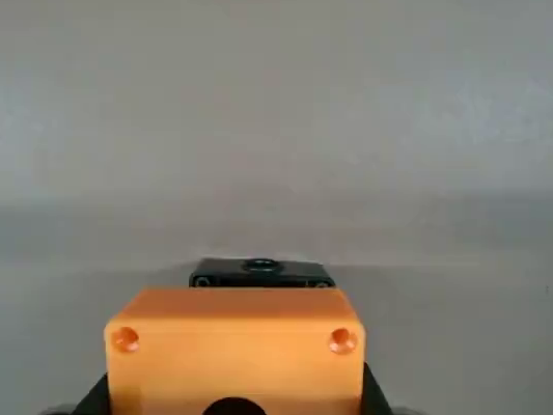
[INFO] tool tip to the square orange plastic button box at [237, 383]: 4 centimetres
